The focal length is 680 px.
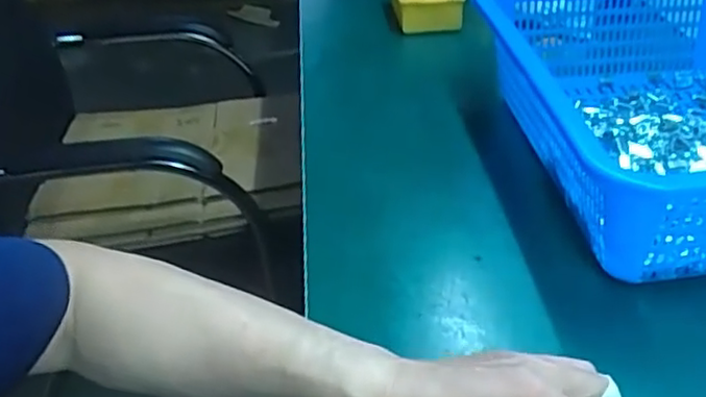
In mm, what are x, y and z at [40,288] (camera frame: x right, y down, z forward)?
(-166, 48, 390)

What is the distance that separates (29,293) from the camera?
1.249 ft

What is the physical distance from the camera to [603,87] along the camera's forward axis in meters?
0.851

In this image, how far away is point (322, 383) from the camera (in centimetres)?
39.8

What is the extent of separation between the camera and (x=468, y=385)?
0.385 m

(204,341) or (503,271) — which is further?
(503,271)

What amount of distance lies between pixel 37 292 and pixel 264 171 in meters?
0.849

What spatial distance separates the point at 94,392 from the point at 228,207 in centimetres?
56.7

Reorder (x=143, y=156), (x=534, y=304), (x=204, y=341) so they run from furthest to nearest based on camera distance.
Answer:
(x=143, y=156) > (x=534, y=304) > (x=204, y=341)

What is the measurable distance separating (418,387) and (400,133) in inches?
18.64

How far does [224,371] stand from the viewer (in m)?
0.415

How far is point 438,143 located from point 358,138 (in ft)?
0.342

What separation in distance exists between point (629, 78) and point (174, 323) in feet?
2.269

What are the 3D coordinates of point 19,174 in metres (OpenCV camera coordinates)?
(-0.464, -0.034, 1.027)

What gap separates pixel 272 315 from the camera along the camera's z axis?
433 millimetres

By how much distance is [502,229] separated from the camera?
2.056ft

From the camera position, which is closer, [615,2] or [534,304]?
[534,304]

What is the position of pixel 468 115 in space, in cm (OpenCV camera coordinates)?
(13.6, -9.7, 78.6)

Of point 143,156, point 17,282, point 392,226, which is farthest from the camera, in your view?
point 143,156

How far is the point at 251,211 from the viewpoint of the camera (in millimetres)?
1152

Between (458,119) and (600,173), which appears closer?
(600,173)

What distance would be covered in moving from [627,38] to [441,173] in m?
0.348

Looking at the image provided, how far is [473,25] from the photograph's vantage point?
40.34 inches
